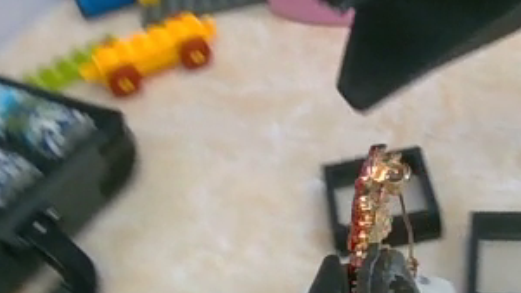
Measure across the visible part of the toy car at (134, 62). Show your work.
Real size ≈ 11.3 cm
Edges: (91, 79), (215, 31)
Apparent size = √((215 - 91)² + (79 - 31)²) = 133 px
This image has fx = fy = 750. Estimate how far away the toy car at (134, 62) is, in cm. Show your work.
Depth = focal length · real size / apparent size = 750 · 11.3 / 133 = 63.7 cm
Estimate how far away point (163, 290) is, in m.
0.472
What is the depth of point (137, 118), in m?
0.614
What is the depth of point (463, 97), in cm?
57.4
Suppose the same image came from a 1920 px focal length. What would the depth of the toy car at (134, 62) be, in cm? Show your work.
Depth = focal length · real size / apparent size = 1920 · 11.3 / 133 = 163.1 cm
